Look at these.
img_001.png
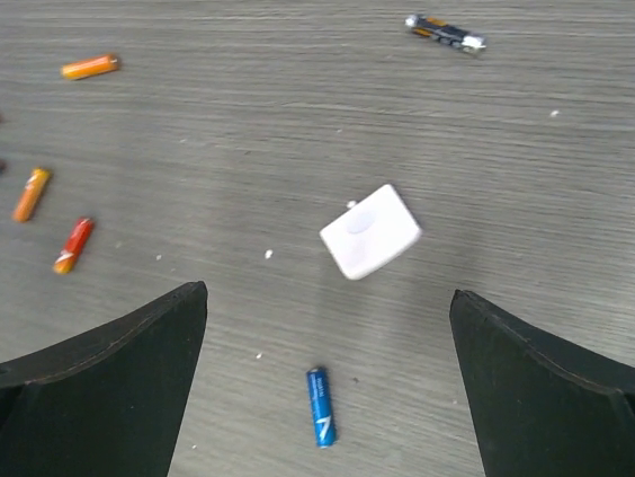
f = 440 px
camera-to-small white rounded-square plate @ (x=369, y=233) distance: 0.243 m.
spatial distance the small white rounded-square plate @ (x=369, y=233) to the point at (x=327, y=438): 0.116 m.
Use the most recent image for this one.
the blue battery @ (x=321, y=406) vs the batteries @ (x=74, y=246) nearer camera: The blue battery.
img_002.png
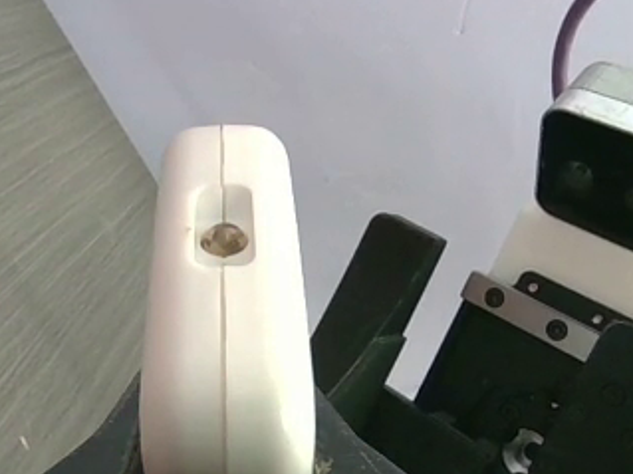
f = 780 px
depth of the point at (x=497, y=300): 0.239 m.
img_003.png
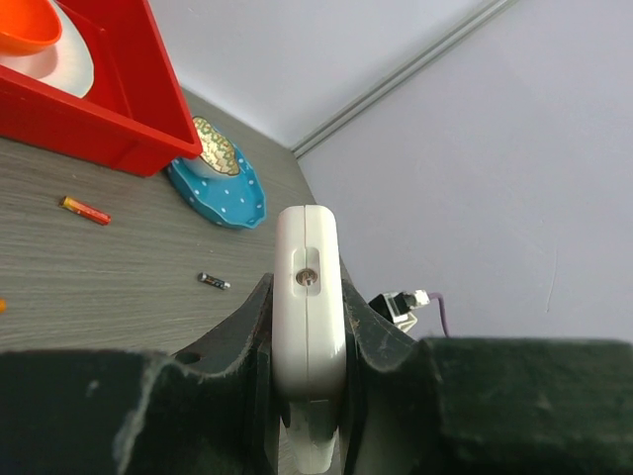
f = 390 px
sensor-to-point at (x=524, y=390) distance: 0.032 m.
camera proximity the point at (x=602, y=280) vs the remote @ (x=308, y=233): The remote @ (x=308, y=233).
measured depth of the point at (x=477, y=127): 0.806 m.
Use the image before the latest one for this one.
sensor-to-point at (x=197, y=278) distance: 0.088 m.
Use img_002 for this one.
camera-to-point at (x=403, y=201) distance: 0.784 m.
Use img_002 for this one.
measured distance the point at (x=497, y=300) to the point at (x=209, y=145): 0.156 m.
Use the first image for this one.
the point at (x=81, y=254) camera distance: 0.317 m.
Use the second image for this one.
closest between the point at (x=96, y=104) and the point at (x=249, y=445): The point at (x=249, y=445).
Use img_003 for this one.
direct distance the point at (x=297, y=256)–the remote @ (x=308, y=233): 0.008 m.
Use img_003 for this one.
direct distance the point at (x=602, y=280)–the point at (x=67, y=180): 0.805 m.
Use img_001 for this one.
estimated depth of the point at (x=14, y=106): 0.343 m.
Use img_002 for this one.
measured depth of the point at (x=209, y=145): 0.103 m.
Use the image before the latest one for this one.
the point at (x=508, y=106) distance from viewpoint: 0.742 m.
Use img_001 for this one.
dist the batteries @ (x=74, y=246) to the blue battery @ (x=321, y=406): 0.202 m.
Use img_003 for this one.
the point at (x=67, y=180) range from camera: 0.365 m.
